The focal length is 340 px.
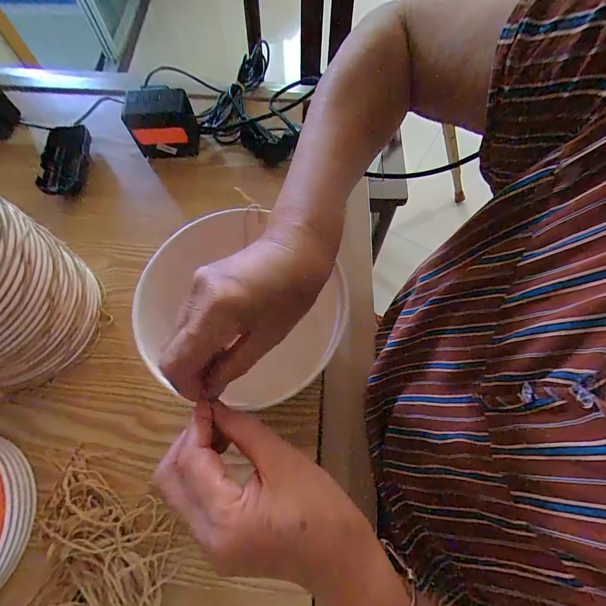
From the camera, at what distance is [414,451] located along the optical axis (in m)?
0.318

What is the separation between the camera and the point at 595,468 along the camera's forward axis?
180mm

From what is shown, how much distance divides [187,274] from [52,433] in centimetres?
23.2

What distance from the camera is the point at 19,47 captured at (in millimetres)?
1067

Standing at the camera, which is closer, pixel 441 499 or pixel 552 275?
pixel 552 275

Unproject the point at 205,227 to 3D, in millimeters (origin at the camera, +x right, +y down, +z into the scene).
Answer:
(-82, -63, 289)

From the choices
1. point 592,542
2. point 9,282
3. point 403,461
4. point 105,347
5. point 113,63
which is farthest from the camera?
point 113,63

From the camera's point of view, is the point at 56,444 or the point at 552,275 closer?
the point at 552,275

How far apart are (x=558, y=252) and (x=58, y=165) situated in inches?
22.66

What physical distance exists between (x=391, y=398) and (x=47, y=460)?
35.0cm

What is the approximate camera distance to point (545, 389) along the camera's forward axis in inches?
8.24

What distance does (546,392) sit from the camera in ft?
0.685

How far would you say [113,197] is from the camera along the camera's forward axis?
47.4 centimetres

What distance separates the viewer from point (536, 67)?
20.9 cm

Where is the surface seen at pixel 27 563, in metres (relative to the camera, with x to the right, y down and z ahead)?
(-0.250, 0.237, 0.313)

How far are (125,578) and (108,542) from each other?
3.2 centimetres

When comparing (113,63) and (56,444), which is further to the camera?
(113,63)

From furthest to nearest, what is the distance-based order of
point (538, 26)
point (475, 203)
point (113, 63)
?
1. point (113, 63)
2. point (475, 203)
3. point (538, 26)

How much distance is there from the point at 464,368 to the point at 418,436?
8.3 cm

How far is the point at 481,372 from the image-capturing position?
26.5cm

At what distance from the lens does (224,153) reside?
49.9cm

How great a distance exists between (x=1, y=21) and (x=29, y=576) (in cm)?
139.6

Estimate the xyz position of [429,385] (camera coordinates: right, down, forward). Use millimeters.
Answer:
(121, 79, 330)
